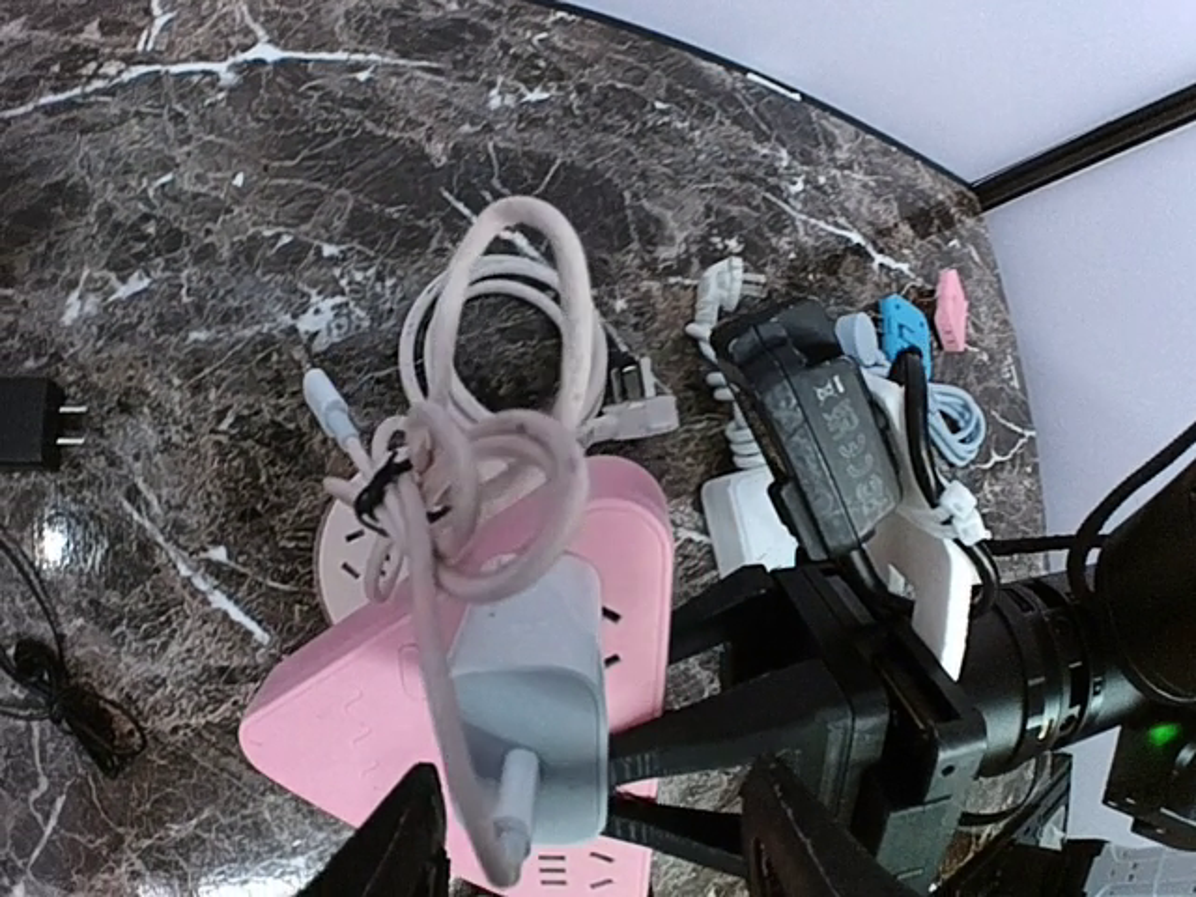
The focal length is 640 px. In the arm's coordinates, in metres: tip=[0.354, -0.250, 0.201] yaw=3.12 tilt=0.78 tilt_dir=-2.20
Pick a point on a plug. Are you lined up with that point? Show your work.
Plug: pixel (34, 410)
Spot straight below the gripper: (583, 782)
Gap right in the picture ~ -0.149 m
Gap up in the picture ~ 0.088 m
Picture right, in the arm's axes = (cos(yaw), sin(yaw)) = (cos(3.12), sin(3.12)) = (-1.000, 0.022)
Picture up, in the arm's axes = (-sin(yaw), cos(yaw)) = (-0.022, -1.000)
Move = gap right * picture right + gap up * picture up = -0.149 * (-1.000, 0.022) + 0.088 * (-0.022, -1.000) = (0.147, -0.091) m
Target = tip + move = (0.354, -0.250) + (0.147, -0.091) = (0.501, -0.341) m
Distance to move = sqrt(0.147**2 + (-0.091)**2) = 0.173 m
Lined up (within 0.02 m)? 0.173 >= 0.02, so no
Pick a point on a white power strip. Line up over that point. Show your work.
White power strip: pixel (750, 533)
Spot straight below the gripper: (583, 782)
Gap right in the picture ~ 0.183 m
Gap up in the picture ~ 0.055 m
Picture right, in the arm's axes = (cos(yaw), sin(yaw)) = (cos(3.12), sin(3.12)) = (-1.000, 0.022)
Picture up, in the arm's axes = (-sin(yaw), cos(yaw)) = (-0.022, -1.000)
Move = gap right * picture right + gap up * picture up = 0.183 * (-1.000, 0.022) + 0.055 * (-0.022, -1.000) = (-0.184, -0.051) m
Target = tip + move = (0.354, -0.250) + (-0.184, -0.051) = (0.170, -0.301) m
Distance to move = sqrt((-0.184)**2 + (-0.051)**2) = 0.191 m
Lined up to begin with (within 0.02 m)? 0.191 >= 0.02, so no
